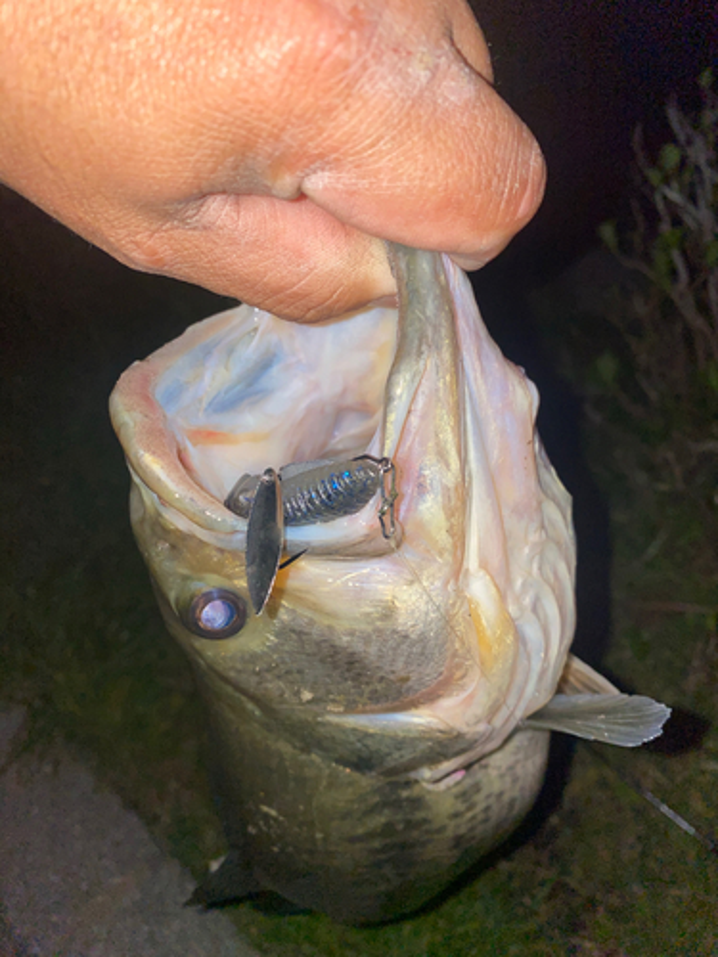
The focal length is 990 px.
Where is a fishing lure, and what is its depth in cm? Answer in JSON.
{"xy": [305, 508], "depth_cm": 29.6}
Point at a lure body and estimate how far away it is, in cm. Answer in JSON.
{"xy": [314, 490], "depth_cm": 29.5}
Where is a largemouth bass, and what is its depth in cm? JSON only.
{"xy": [364, 586], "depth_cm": 33.3}
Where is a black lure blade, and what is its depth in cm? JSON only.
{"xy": [265, 538], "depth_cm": 28.1}
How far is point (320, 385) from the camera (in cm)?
38.2
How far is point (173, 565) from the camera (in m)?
0.345
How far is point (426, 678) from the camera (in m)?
0.354
